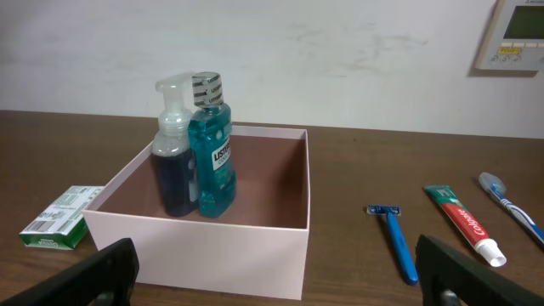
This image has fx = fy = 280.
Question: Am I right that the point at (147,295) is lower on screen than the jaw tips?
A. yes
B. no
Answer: A

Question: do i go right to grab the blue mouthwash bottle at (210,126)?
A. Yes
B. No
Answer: B

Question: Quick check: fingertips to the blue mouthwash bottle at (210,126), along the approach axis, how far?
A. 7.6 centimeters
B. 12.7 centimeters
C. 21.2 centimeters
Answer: C

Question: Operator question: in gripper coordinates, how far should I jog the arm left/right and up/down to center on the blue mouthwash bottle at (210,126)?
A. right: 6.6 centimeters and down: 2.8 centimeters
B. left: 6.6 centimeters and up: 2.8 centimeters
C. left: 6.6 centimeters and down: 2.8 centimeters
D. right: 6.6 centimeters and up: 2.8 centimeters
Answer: C

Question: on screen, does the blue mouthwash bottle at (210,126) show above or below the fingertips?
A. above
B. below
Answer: A

